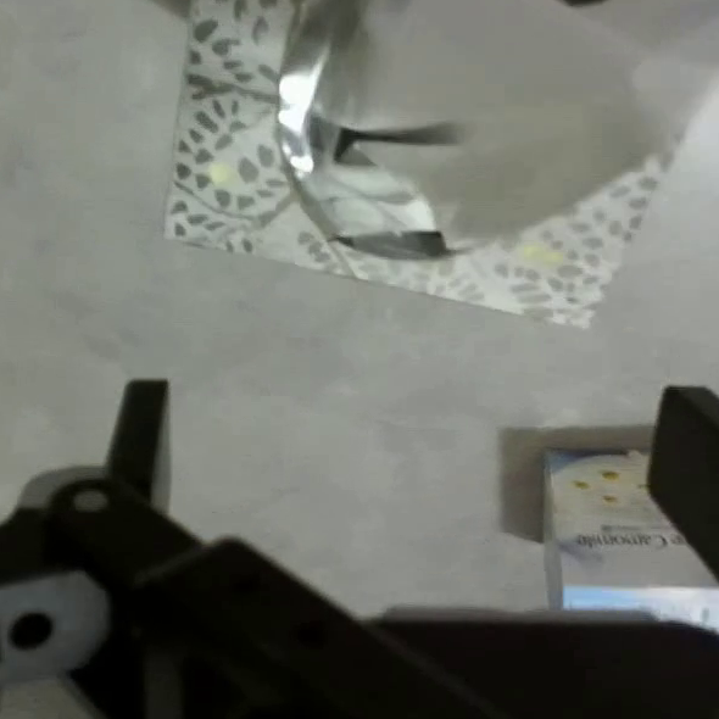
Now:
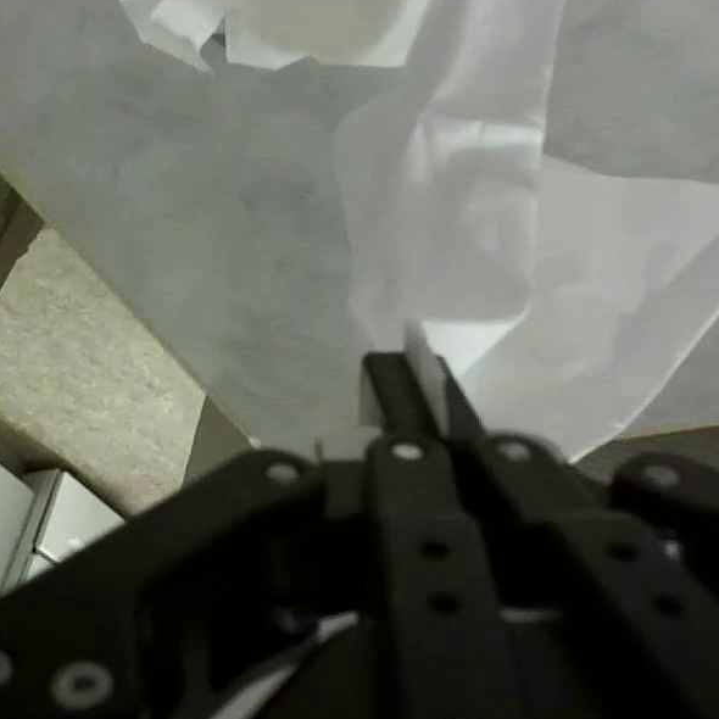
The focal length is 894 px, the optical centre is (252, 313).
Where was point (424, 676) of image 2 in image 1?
on the gripper
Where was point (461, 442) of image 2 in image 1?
on the gripper
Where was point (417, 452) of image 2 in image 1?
on the gripper
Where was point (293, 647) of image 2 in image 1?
on the gripper
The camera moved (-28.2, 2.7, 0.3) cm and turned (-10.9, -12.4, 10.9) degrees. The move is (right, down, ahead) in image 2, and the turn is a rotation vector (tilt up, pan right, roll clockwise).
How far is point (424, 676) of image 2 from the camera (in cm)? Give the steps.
Match in image 1: it moves with the camera, so can't triangulate
Depth by eye ≈ 7.6 cm
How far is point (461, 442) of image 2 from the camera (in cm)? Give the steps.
Match in image 1: it moves with the camera, so can't triangulate
Depth by eye ≈ 13.5 cm
